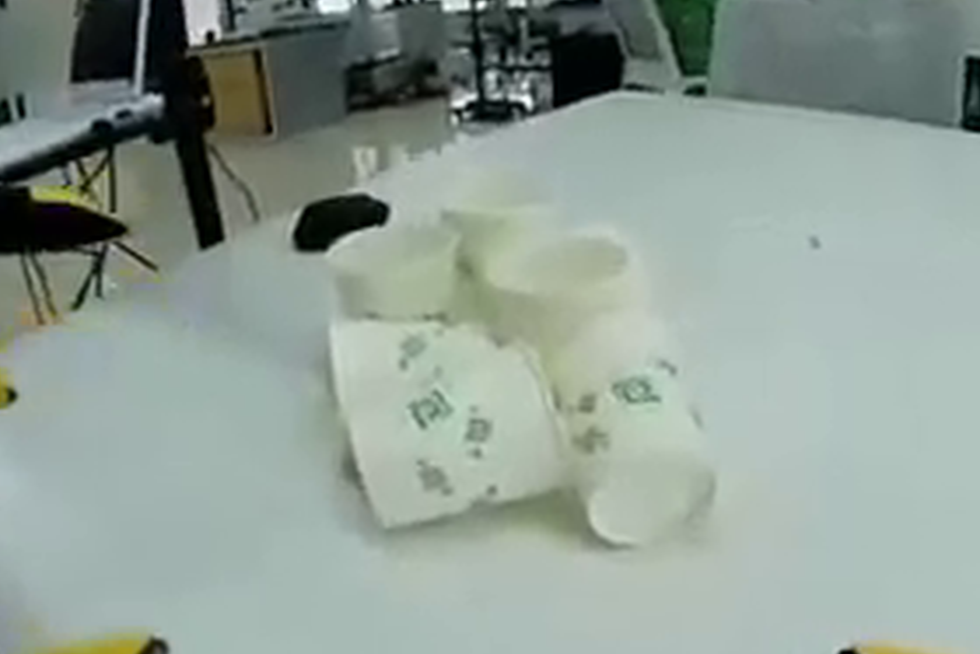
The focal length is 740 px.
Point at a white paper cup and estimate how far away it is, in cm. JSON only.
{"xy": [547, 285], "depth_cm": 34.5}
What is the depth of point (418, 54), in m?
5.057
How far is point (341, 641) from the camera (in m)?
0.259
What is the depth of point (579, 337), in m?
0.327
